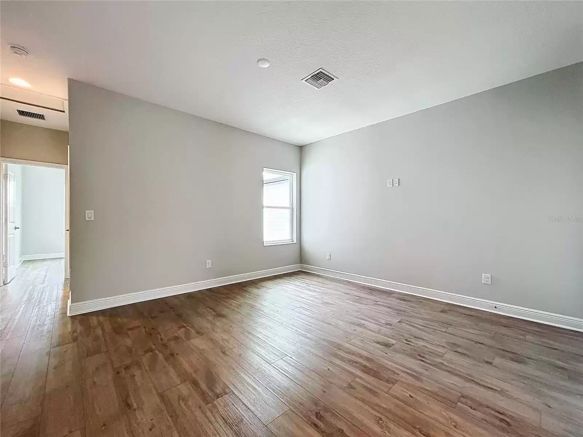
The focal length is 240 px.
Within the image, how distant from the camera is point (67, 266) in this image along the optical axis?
15.0ft

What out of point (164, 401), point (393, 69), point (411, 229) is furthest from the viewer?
point (411, 229)

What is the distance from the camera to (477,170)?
120 inches

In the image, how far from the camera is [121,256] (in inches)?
125

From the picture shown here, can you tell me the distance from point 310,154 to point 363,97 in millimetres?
2074

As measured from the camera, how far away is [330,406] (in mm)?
1431

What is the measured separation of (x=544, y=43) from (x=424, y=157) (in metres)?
1.54

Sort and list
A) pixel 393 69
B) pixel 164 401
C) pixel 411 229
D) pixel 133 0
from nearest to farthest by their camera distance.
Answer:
pixel 164 401, pixel 133 0, pixel 393 69, pixel 411 229

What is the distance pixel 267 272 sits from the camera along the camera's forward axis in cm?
475

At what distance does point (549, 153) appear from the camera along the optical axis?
260 cm

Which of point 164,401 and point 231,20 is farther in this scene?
point 231,20

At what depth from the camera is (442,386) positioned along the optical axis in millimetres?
1610

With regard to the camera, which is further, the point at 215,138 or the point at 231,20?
the point at 215,138

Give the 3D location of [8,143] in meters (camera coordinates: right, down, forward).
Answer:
(-4.47, -1.18, 3.77)

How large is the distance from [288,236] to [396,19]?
13.3 ft

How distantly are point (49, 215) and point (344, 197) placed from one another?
8392 mm

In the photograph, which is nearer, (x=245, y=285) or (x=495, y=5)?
(x=495, y=5)

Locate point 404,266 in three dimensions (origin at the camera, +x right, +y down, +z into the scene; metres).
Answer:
(1.75, 0.75, 3.71)

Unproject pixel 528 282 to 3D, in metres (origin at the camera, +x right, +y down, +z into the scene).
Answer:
(2.70, 0.73, 2.71)

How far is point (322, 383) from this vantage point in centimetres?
164

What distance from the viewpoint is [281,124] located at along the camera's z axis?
4.12 meters

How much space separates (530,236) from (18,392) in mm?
4728

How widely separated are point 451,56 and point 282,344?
3.22 meters
